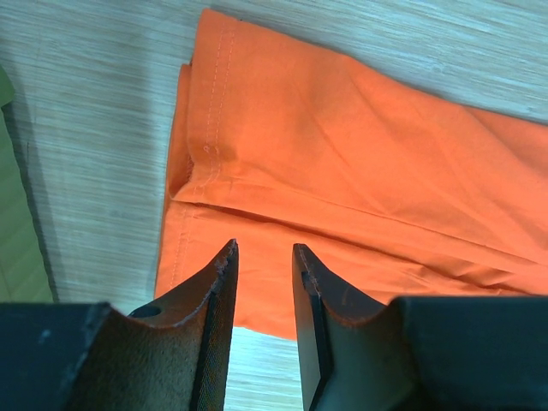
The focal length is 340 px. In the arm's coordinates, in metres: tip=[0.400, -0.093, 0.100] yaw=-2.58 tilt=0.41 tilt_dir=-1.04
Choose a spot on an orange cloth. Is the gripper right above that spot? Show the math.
Orange cloth: pixel (413, 190)
Where the gripper would land: (266, 177)
Gap right in the image: about 0.102 m
Gap up in the image: about -0.010 m
Image right, in the arm's axes = (cos(yaw), sin(yaw)) = (cos(-2.58), sin(-2.58)) = (-0.846, -0.533)
Image up, in the arm's axes = (-sin(yaw), cos(yaw)) = (0.533, -0.846)
Move = gap right * image right + gap up * image up = 0.102 * (-0.846, -0.533) + (-0.010) * (0.533, -0.846) = (-0.092, -0.046) m
New position = tip + move = (0.400, -0.093) + (-0.092, -0.046) = (0.308, -0.139) m
Distance to move = sqrt((-0.092)^2 + (-0.046)^2) = 0.103 m
Lined up (within 0.02 m)? 0.103 >= 0.02, so no
